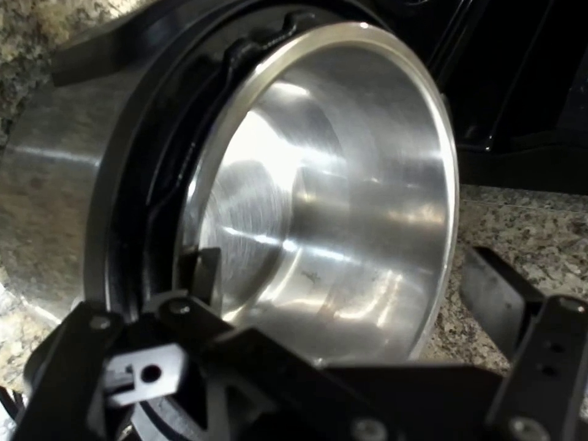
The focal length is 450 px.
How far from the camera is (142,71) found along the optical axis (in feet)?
0.561

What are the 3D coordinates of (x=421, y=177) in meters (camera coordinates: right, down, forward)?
(0.077, -0.026, 0.282)

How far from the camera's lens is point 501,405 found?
78 mm

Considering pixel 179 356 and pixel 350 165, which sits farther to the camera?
pixel 350 165

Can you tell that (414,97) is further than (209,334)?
Yes

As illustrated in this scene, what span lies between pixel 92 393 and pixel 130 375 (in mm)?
26

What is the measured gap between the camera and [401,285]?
11.67 inches

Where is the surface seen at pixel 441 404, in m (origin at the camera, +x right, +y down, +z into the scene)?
(0.028, 0.035, 0.088)

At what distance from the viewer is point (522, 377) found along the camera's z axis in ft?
0.283

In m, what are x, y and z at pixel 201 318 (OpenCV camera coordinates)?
(-0.023, 0.024, 0.111)

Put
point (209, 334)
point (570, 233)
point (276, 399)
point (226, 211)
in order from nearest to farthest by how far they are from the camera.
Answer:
point (276, 399)
point (209, 334)
point (226, 211)
point (570, 233)

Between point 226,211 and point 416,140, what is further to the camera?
point 226,211

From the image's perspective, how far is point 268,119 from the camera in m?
0.307

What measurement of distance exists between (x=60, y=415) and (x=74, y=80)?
18.1 cm

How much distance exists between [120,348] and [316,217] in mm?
239

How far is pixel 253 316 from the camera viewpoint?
0.317 metres

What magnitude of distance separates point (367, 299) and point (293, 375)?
22.7 cm

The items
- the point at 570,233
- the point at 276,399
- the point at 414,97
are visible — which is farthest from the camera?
the point at 570,233

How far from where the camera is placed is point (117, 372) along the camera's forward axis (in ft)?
0.339

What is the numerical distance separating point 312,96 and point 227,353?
22.0 centimetres

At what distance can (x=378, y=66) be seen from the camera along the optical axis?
0.220 metres

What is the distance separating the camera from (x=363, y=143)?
0.292 meters

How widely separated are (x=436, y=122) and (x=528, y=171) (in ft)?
0.862
